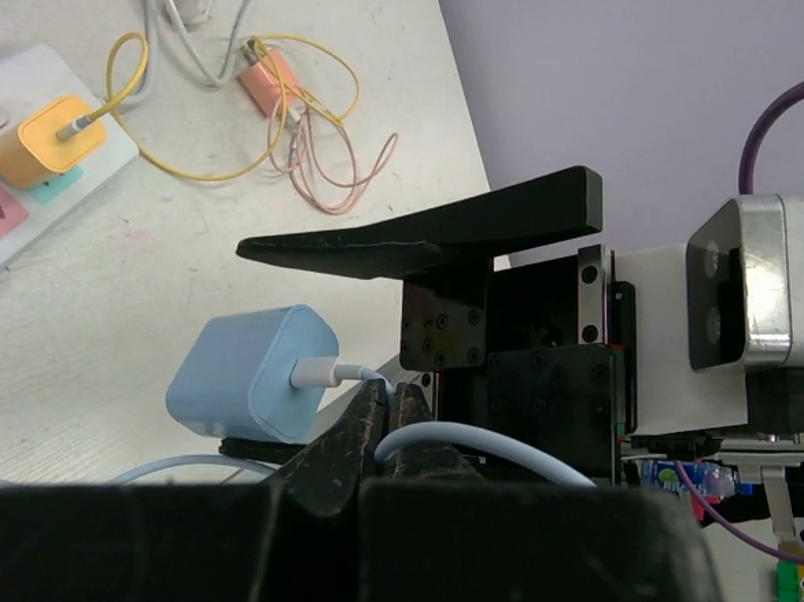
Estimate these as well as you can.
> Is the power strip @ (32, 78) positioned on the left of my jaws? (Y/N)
Y
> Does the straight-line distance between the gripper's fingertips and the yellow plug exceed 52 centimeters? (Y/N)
N
